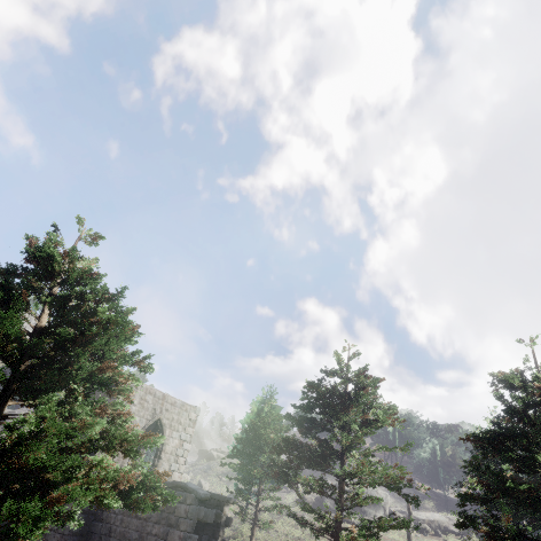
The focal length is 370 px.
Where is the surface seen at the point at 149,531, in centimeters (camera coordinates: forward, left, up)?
(1435, 487, -1060)

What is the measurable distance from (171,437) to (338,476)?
10.2m

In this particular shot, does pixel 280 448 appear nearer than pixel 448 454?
Yes

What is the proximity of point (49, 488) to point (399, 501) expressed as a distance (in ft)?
210

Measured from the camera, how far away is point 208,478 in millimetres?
66383

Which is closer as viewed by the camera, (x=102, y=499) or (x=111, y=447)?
(x=102, y=499)

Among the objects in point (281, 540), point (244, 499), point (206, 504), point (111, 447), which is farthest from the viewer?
point (281, 540)

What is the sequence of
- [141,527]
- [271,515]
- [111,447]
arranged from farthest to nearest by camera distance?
[271,515]
[141,527]
[111,447]

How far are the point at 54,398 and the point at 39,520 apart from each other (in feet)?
9.44

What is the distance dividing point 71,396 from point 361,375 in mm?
14413

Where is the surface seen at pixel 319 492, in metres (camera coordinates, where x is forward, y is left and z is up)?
(14.91, -2.06, -9.42)

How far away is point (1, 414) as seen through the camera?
618 cm

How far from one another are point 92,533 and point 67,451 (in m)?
13.7

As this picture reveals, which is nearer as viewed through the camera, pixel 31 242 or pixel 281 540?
pixel 31 242

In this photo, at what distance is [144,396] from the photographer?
1987cm

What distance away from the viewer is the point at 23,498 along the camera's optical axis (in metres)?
5.69

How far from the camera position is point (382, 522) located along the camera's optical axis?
44.1 feet

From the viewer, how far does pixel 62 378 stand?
638cm

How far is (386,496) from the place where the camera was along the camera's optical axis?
4212 cm

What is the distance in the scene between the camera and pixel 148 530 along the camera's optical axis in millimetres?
14408

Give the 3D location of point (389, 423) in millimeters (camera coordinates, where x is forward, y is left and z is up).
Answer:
(15730, -5243, -6838)

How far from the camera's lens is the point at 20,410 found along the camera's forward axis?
90.7 ft

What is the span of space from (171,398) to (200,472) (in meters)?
60.4
